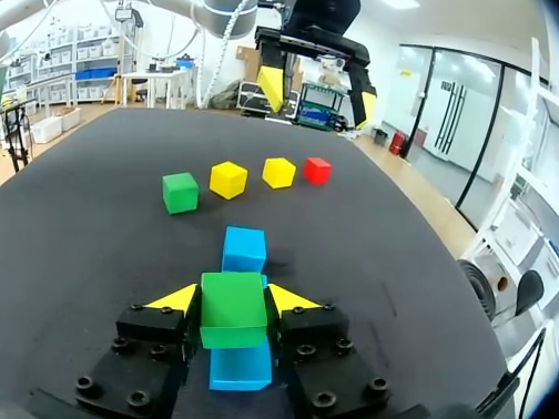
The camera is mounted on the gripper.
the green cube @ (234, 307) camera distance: 0.09 meters
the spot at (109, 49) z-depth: 2.49 meters
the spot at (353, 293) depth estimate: 0.20 meters
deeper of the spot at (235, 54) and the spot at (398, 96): the spot at (398, 96)
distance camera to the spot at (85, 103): 2.89 meters
